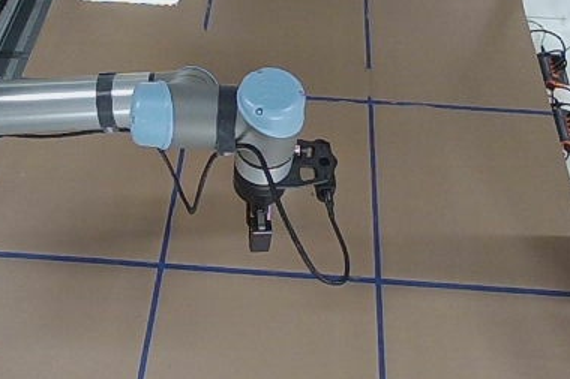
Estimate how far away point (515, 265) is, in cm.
102.5
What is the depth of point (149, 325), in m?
0.96
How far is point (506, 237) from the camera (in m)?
1.06
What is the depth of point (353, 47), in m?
1.34
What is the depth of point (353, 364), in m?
0.93
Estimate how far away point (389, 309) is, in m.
0.98
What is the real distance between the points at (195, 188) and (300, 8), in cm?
55.6
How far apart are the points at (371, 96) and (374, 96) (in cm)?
0.7
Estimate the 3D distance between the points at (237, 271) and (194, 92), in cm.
50.8
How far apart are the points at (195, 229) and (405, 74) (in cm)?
60.1
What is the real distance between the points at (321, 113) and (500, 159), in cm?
38.4
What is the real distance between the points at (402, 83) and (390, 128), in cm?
13.0
